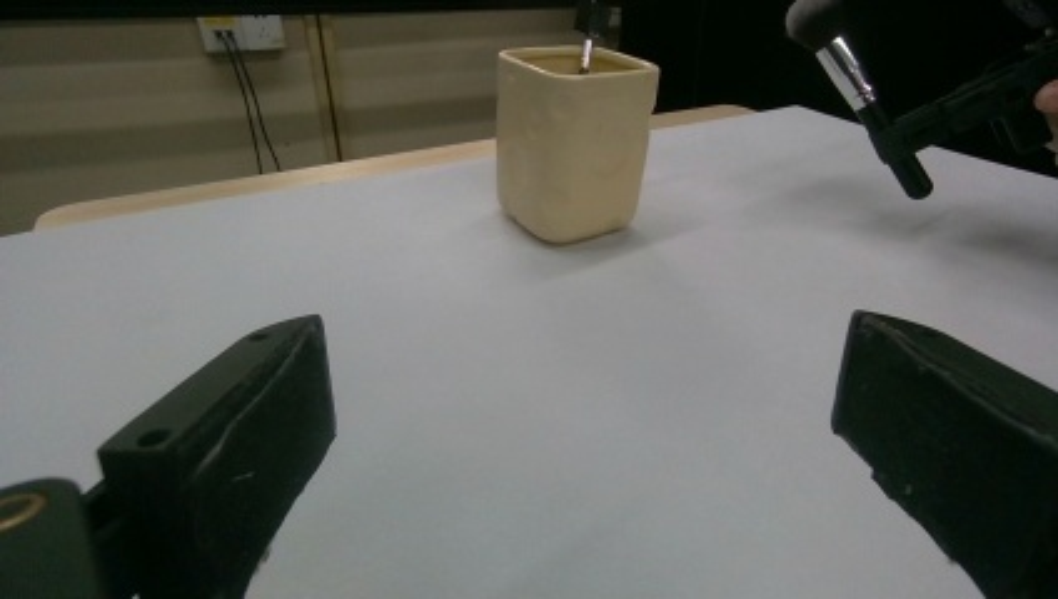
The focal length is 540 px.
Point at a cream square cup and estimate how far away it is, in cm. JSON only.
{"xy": [570, 118], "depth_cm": 30.6}
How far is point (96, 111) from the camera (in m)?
1.153
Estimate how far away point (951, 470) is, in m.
0.070
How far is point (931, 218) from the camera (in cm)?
42.7
